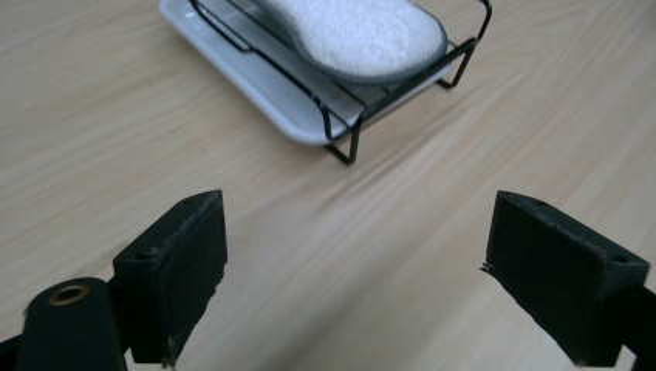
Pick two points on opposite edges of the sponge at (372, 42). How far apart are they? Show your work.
Real size ≈ 9.4 cm
Edge pixels: (291, 42), (446, 42)
Size in pixels = 446 − 291 = 155 px
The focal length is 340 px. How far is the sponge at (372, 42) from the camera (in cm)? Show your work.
Depth = focal length × real size ÷ size in pixels = 340 × 9.4 ÷ 155 = 20.6 cm
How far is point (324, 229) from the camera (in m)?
0.183
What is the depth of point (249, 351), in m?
0.151
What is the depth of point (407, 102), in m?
0.239
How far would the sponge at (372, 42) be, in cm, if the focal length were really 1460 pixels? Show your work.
Depth = focal length × real size ÷ size in pixels = 1460 × 9.4 ÷ 155 = 88.5 cm
